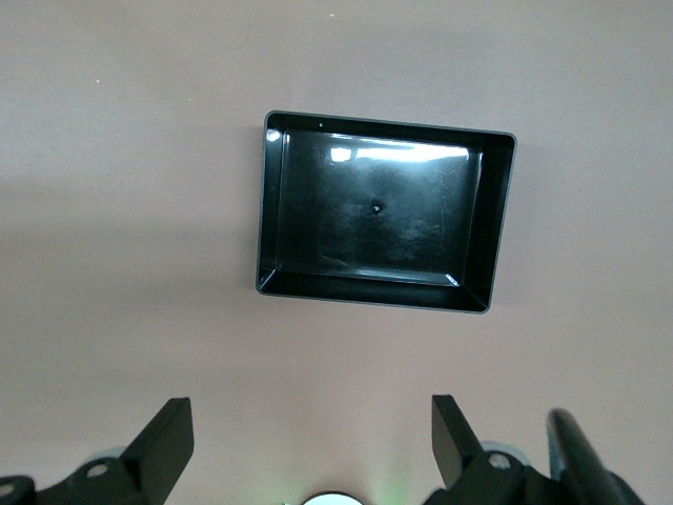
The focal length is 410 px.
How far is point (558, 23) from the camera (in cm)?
57.3
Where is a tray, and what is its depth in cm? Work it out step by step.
Pixel: (382, 213)
Edge pixels: (262, 201), (502, 223)
Apparent span = √((502 - 262)² + (223 - 201)²) = 241 px
Physical span ≈ 33.4 cm
Depth = focal length · physical span / apparent span = 410 · 33.4 / 241 = 56.8 cm
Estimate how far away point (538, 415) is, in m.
0.690
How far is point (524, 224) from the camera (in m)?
0.631
